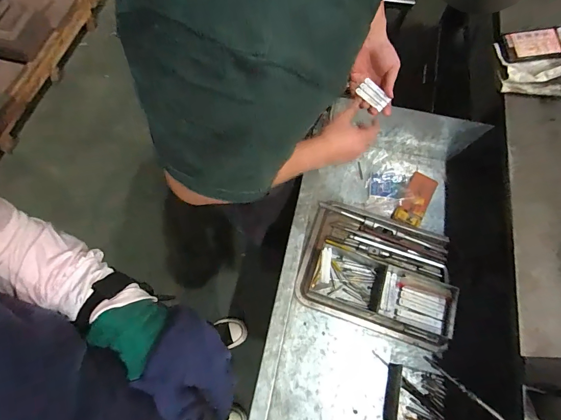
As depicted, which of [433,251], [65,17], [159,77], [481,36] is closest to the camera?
[159,77]

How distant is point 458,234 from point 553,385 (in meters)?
0.39

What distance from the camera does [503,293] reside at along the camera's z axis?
73.3 centimetres

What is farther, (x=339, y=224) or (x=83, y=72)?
(x=83, y=72)

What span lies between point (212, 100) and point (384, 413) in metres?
0.69

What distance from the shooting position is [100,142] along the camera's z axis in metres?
1.45

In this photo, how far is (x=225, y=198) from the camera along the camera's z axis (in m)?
0.35

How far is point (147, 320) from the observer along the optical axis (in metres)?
0.32

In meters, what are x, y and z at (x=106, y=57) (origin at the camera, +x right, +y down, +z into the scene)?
(-0.829, -0.728, 1.634)

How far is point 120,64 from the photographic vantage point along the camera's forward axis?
1592 millimetres

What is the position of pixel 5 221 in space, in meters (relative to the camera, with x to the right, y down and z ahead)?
(-0.250, 0.010, 0.313)

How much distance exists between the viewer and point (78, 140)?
1447 millimetres

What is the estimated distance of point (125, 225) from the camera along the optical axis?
138.0 cm

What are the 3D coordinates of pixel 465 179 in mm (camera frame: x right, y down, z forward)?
(457, -76, 839)

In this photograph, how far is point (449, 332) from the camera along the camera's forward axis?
0.70m

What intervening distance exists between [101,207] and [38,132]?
1.492 ft

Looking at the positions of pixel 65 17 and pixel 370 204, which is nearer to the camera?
pixel 370 204

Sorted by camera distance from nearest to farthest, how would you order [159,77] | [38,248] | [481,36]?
[159,77] < [38,248] < [481,36]

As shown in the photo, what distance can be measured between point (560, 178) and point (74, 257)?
824 mm

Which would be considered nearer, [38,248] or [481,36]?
[38,248]

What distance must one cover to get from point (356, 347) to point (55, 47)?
67.30 inches

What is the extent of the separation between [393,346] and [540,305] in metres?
0.28

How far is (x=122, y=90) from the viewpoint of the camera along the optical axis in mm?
1535
